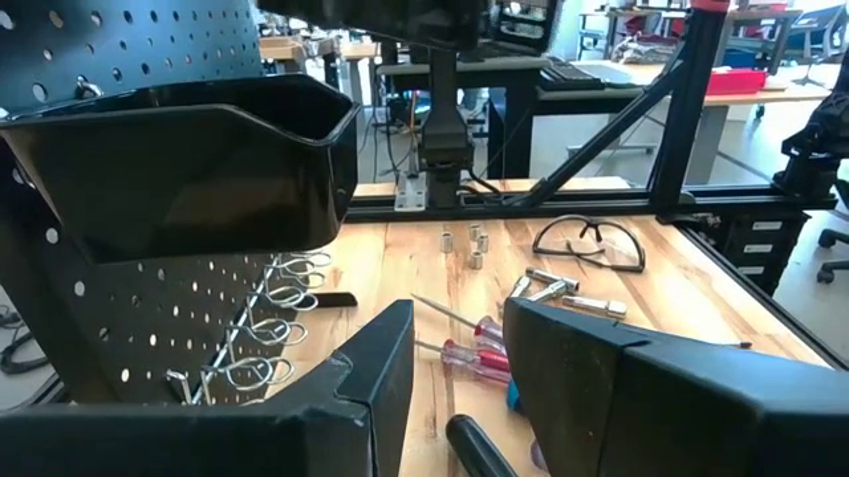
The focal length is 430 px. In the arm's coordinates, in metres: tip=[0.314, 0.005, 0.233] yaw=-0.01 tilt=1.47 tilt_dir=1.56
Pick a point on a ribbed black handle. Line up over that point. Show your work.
Ribbed black handle: at (472, 456)
Going straight down, the gripper lands: below the picture
Offset right in the picture ≈ 0.011 m
Offset up in the picture ≈ 0.128 m
Picture right, in the arm's axes = (cos(yaw), sin(yaw)) = (cos(-0.01), sin(-0.01)) = (1.000, -0.010)
Picture up, in the arm's axes = (-sin(yaw), cos(yaw)) = (0.010, 1.000)
Move = offset right * picture right + offset up * picture up = 0.011 * (1.000, -0.010) + 0.128 * (0.010, 1.000) = (0.012, 0.128) m
Target = tip + move = (0.314, 0.005) + (0.012, 0.128) = (0.326, 0.133) m
Length of the move = sqrt(0.012^2 + 0.128^2) = 0.129 m
Lined up before moving (within 0.02 m)? 0.129 >= 0.02, so no
